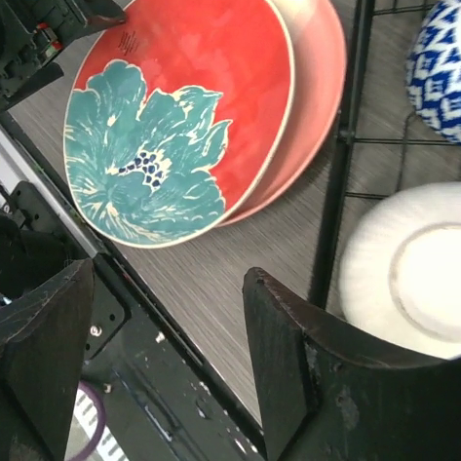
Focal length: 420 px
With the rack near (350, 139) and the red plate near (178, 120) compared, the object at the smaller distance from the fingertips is the rack.
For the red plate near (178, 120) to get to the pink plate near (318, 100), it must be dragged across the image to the right.
